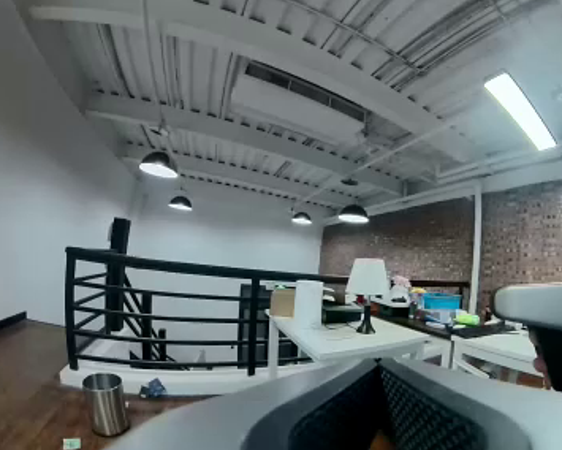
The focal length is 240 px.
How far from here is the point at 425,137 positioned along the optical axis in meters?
2.216

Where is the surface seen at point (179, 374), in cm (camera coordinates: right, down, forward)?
(-88.9, 115.1, 178.3)

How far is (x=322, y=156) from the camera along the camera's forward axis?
397.2cm

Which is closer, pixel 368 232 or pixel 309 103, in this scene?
pixel 309 103

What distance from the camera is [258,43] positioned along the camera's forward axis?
6.005 feet

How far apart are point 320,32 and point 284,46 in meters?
0.348

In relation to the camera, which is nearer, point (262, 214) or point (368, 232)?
point (368, 232)

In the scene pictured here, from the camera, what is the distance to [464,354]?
85.9cm

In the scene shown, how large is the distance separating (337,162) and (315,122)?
1.489 metres

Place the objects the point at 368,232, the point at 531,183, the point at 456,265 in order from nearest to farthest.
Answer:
the point at 531,183
the point at 456,265
the point at 368,232

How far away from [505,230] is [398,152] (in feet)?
6.259

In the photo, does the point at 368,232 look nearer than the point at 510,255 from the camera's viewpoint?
No

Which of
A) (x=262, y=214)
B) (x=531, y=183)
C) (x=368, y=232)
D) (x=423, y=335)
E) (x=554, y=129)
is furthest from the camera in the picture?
(x=262, y=214)

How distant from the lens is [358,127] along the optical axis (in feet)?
8.358

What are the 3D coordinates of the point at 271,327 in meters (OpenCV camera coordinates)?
(-0.085, 0.642, 1.485)

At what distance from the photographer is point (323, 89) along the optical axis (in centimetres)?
239.6

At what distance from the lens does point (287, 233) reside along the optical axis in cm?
714.4

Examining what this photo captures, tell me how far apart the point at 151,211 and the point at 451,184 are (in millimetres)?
6736

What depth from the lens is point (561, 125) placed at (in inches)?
55.75

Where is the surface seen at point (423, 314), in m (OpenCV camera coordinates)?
(0.921, 0.609, 1.321)

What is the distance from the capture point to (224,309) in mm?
6430

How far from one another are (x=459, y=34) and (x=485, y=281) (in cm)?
304.4

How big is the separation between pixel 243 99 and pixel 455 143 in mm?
2623
